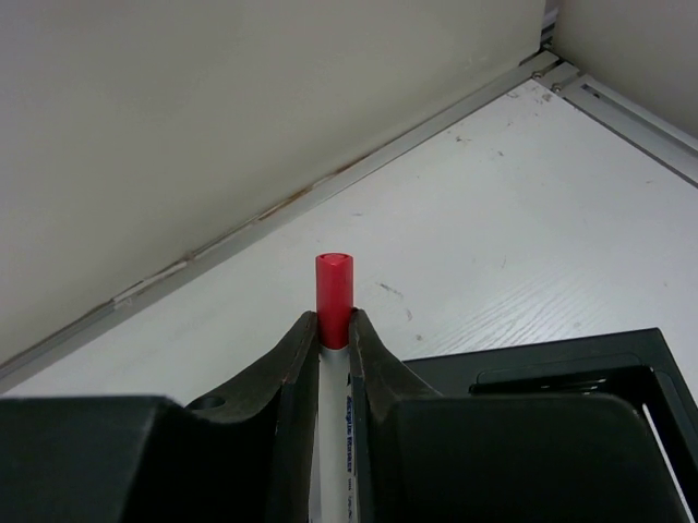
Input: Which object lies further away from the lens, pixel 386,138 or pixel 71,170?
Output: pixel 386,138
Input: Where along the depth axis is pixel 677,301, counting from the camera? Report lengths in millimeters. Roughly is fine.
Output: 315
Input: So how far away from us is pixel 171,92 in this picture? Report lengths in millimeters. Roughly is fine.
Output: 321
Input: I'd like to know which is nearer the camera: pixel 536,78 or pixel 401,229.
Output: pixel 401,229
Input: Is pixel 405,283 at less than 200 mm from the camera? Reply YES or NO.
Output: NO.
